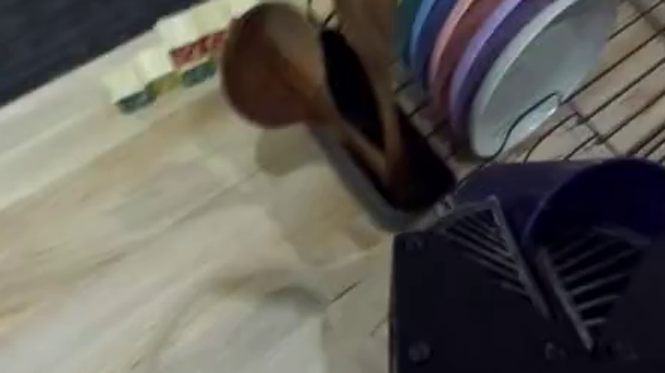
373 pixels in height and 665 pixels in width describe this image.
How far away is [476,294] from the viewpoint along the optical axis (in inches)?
5.17

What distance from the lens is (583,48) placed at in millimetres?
496

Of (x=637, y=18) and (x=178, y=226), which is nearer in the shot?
(x=178, y=226)

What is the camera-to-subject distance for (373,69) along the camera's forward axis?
0.37m

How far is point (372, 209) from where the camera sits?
0.41 m

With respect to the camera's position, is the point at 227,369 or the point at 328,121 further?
the point at 227,369

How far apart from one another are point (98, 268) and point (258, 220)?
5.43 inches

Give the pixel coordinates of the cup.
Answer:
(611,211)

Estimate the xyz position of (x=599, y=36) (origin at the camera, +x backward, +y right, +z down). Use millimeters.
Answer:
(-485, 248, -139)

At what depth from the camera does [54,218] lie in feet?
1.64

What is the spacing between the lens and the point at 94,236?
0.50 meters

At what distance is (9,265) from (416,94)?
0.39 meters

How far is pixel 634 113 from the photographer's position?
0.55 meters

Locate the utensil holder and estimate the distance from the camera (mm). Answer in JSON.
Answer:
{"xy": [378, 160], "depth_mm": 415}

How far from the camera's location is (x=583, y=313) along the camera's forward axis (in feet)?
0.43

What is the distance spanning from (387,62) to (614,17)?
238 mm

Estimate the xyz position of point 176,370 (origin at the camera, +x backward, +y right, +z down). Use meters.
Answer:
(-0.469, -0.126, 0.151)

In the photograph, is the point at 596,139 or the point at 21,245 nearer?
the point at 21,245

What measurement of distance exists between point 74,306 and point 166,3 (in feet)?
4.39
